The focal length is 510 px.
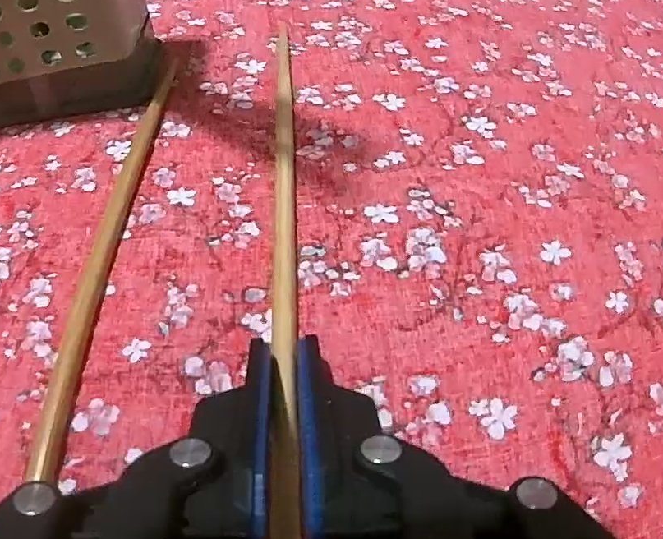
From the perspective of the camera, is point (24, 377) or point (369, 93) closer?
point (24, 377)

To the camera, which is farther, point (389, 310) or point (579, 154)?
point (579, 154)

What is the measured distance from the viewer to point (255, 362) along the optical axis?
10.8cm

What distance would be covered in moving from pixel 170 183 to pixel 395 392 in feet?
0.35

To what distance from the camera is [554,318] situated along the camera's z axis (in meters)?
0.14

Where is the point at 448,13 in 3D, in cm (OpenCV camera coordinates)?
(6.8, -13.9, 24.8)

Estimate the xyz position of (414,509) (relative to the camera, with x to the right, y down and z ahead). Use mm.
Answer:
(13, 36, 70)

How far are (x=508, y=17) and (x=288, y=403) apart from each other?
0.24 metres

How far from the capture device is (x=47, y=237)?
157 millimetres

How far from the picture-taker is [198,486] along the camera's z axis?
0.243 feet

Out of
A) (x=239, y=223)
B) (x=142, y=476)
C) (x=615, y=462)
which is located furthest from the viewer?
(x=239, y=223)

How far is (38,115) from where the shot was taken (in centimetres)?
19.7

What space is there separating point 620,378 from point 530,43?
7.21 inches

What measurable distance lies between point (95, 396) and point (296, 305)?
0.203ft

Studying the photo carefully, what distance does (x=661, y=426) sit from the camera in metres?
0.12

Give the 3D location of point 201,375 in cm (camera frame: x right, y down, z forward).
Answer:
(-3.4, 2.9, 13.0)

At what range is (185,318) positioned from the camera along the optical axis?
14.0cm

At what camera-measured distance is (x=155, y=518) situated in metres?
0.06

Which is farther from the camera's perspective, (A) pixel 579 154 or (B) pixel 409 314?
(A) pixel 579 154

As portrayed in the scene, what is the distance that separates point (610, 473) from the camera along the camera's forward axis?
11.1 centimetres

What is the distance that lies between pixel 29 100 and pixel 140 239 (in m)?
0.10

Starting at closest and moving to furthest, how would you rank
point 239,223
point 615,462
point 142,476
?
1. point 142,476
2. point 615,462
3. point 239,223

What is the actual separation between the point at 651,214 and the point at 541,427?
0.10 meters
